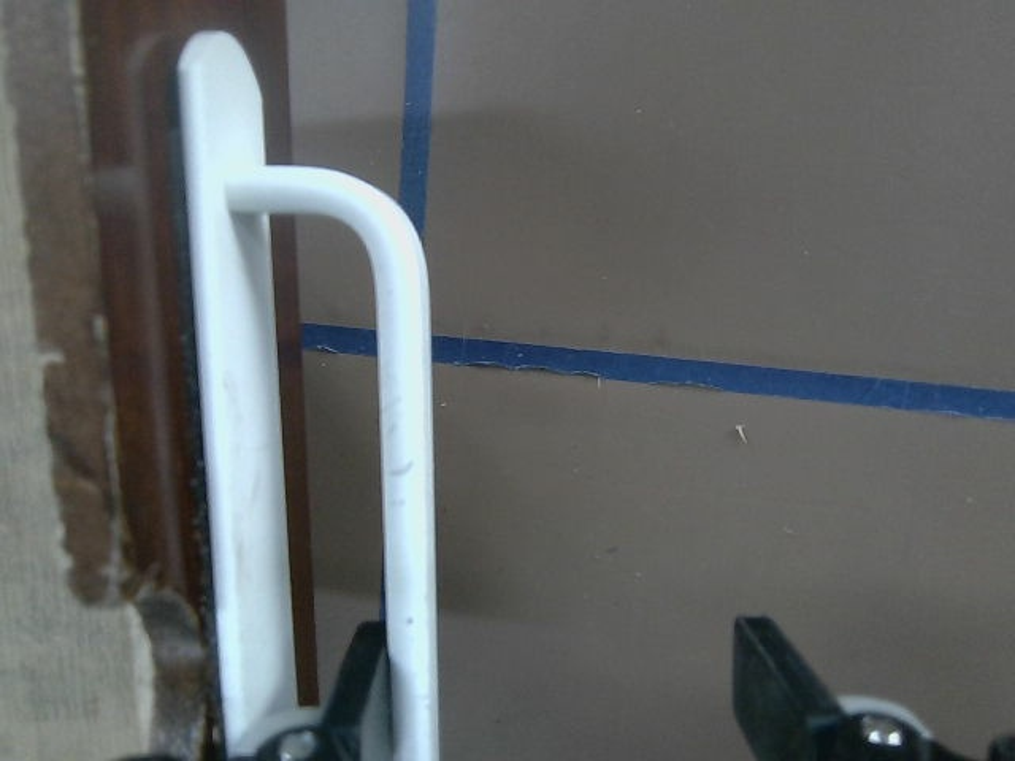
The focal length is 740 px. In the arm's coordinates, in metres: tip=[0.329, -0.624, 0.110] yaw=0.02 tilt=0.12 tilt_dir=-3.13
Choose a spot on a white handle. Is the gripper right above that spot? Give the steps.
White handle: pixel (230, 183)
Spot straight below the gripper: (583, 509)
Gap right in the image ~ -0.045 m
Gap up in the image ~ 0.093 m
Image right, in the arm's axes = (cos(yaw), sin(yaw)) = (cos(0.02), sin(0.02)) = (1.000, 0.020)
Image up, in the arm's axes = (-sin(yaw), cos(yaw)) = (-0.020, 1.000)
Move = gap right * image right + gap up * image up = -0.045 * (1.000, 0.020) + 0.093 * (-0.020, 1.000) = (-0.047, 0.092) m
New position = tip + move = (0.329, -0.624) + (-0.047, 0.092) = (0.282, -0.532) m
Length of the move = sqrt((-0.047)**2 + 0.092**2) = 0.103 m
Lined up (within 0.02 m)? 0.103 >= 0.02, so no
